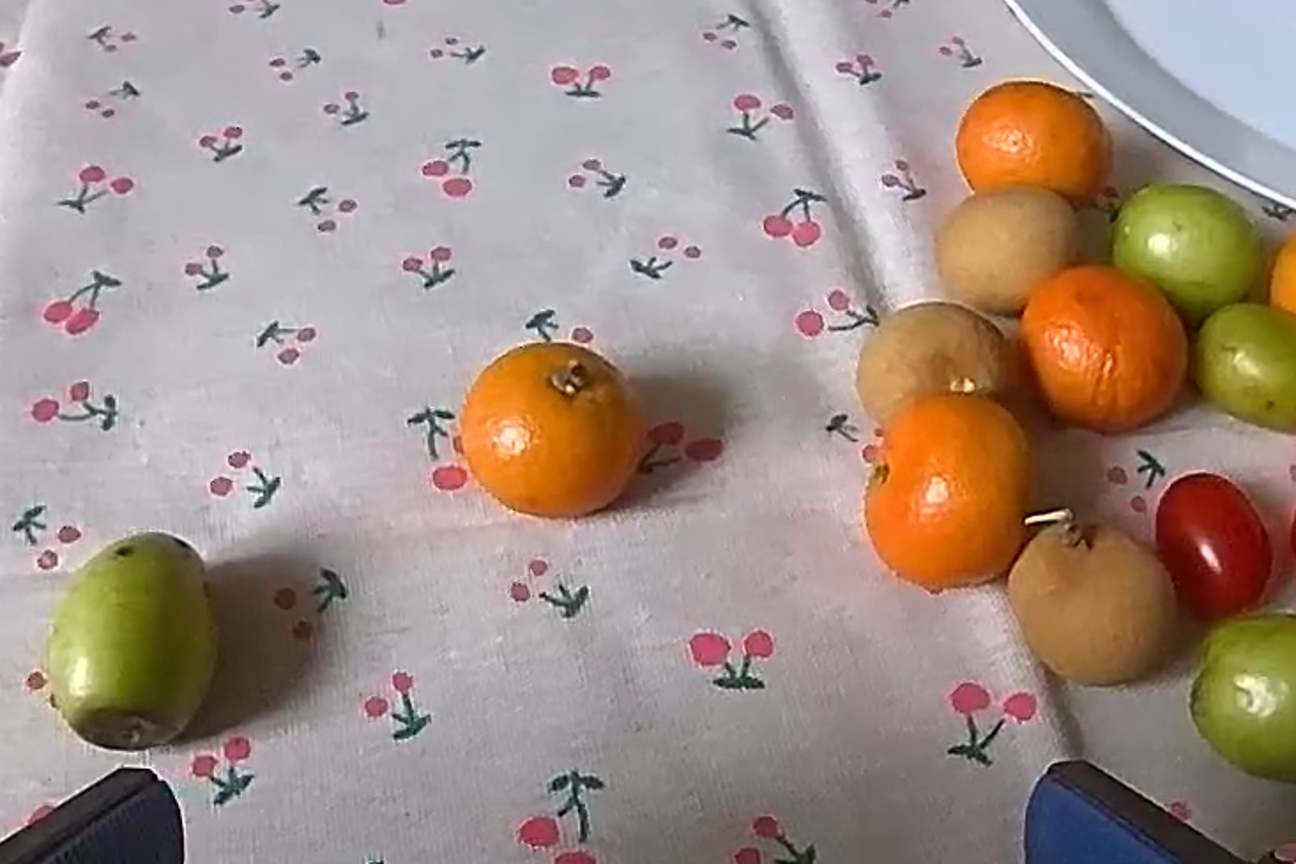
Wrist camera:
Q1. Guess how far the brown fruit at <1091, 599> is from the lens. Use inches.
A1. Roughly 7.8 inches.

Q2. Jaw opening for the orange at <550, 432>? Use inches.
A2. Roughly 1.2 inches.

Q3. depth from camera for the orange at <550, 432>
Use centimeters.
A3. Roughly 21.7 centimeters.

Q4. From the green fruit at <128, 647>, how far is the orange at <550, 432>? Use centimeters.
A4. Roughly 7.7 centimeters.

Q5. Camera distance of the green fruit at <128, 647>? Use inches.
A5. Roughly 7.5 inches.

